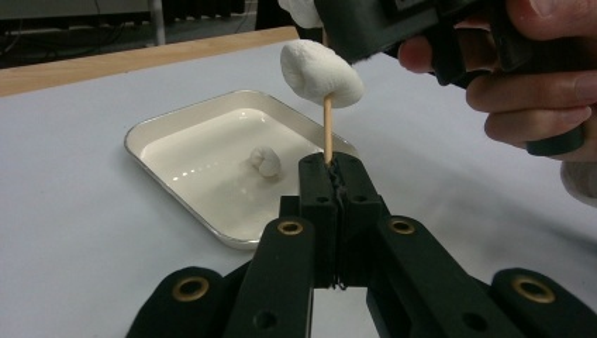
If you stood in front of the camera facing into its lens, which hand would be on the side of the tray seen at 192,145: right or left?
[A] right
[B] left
[A] right

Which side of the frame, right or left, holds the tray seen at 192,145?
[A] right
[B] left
[B] left

